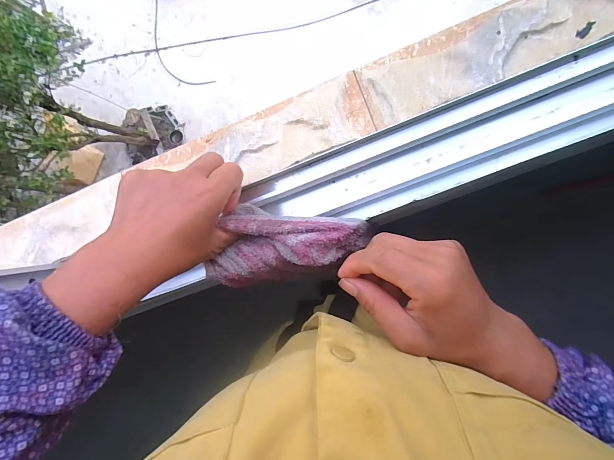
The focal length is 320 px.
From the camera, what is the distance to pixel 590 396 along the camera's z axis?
20.2 centimetres

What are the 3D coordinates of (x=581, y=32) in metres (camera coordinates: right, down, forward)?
(0.231, -0.167, 0.253)

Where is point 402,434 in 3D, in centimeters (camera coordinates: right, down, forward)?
(4.7, 9.8, 15.3)

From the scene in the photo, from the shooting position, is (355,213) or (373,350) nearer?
(373,350)

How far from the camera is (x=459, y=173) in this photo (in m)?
0.272

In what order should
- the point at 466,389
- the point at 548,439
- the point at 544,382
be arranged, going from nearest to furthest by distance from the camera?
the point at 548,439, the point at 466,389, the point at 544,382

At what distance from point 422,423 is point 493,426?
39mm

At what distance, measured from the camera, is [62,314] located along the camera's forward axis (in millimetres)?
203

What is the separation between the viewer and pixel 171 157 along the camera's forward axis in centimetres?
35.4

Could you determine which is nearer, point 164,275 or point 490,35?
point 164,275

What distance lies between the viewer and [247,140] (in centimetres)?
32.5

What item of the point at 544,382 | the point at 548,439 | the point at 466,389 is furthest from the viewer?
the point at 544,382

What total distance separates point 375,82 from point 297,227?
0.160m

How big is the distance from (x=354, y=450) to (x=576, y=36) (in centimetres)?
35.3

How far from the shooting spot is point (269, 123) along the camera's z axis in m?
0.323

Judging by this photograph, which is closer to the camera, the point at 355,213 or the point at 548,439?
the point at 548,439

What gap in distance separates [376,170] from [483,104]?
110mm

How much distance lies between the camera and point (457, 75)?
28.1 centimetres

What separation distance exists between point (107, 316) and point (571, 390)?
307mm

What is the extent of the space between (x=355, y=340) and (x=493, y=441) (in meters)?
0.093

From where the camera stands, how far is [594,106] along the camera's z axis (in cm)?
24.2

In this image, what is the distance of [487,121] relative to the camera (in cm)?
27.3

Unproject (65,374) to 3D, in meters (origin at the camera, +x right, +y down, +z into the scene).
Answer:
(-0.136, 0.081, 0.191)
